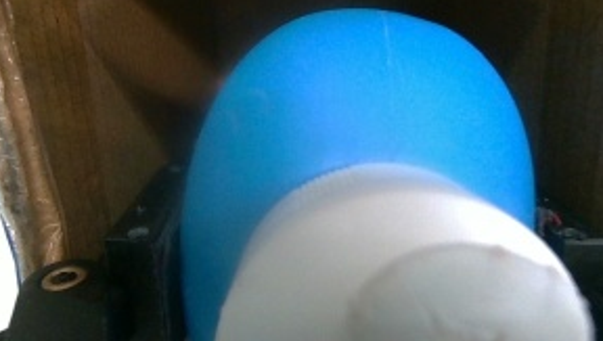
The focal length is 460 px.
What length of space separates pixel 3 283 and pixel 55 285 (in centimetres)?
25.8

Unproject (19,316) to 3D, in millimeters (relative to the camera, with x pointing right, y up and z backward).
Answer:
(-37, -19, -59)

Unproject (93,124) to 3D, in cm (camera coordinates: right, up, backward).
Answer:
(-3.8, 0.8, -8.1)

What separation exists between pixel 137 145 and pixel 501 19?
8.5cm

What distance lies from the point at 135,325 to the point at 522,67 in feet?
0.283

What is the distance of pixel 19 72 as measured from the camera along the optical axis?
6.6 cm

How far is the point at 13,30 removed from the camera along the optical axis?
0.065 meters

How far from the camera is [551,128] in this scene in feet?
0.268

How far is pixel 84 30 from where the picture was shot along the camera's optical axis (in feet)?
0.286

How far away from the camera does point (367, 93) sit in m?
0.070

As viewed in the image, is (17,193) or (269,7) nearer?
(17,193)

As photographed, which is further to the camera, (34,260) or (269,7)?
(269,7)

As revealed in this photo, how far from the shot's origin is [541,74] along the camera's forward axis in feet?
0.303

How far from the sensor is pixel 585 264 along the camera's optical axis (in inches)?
2.75

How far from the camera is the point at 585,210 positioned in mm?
74

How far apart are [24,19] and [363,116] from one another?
0.055 meters

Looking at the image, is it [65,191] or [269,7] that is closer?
[65,191]
